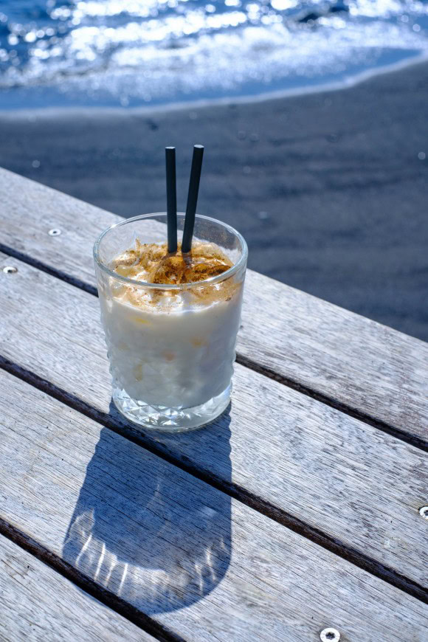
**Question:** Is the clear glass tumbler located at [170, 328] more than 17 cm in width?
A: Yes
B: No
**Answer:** B

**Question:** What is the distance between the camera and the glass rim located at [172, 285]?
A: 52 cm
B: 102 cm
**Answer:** A

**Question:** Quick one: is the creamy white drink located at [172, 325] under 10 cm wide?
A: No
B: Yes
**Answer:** B

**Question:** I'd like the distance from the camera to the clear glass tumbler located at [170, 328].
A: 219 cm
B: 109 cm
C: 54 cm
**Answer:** C

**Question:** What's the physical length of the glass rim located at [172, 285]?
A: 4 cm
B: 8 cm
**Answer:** B

